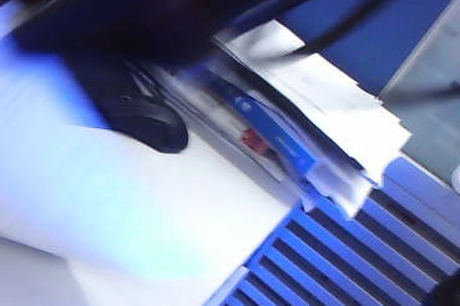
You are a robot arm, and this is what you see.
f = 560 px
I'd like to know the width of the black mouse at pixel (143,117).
Close to 54 millimeters.
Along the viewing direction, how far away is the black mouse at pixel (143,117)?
Estimated at 631 millimeters.
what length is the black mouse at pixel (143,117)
It measures roughly 109 millimeters.
